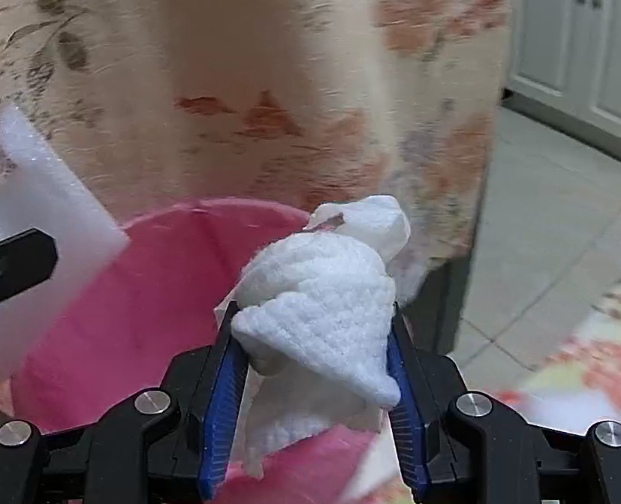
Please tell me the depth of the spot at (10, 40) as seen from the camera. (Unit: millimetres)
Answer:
226
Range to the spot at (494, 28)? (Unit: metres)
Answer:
0.463
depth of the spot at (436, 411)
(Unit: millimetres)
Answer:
79
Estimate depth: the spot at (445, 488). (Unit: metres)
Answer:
0.066
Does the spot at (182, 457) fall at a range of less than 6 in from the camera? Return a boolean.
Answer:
True
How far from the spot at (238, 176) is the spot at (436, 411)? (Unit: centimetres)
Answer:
33.0
